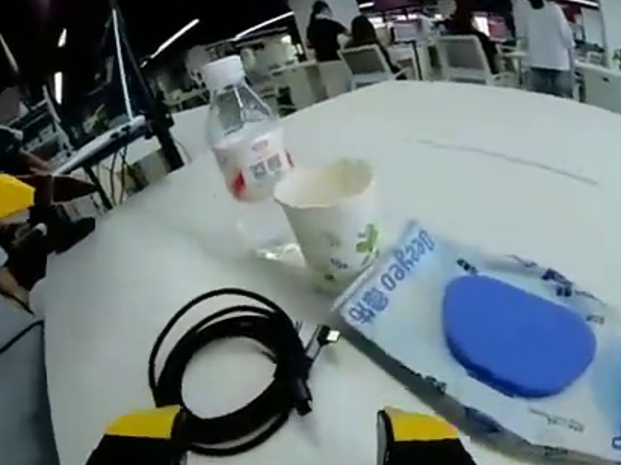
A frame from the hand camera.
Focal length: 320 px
Q: If the blue disc were in the middle of the frame, which direction, right or left, would the camera turn to put the bottle at (245,142) there instead?
A: Left.
Q: If the robot grabbed the blue disc when it meant to grab the paper cup, did it err to the right or left?
A: Right.
Q: After rotating the image 180 degrees, would the blue disc be shown lower than the bottle at (245,142)?
A: No.
Q: Were the two exactly the same model, which would appear bigger in this gripper's view, the blue disc or the bottle at (245,142)?
A: The blue disc.
Q: Someone ordered these by distance from the lens, farthest first: the bottle at (245,142), then the blue disc. Is that correct or wrong?
A: Correct.
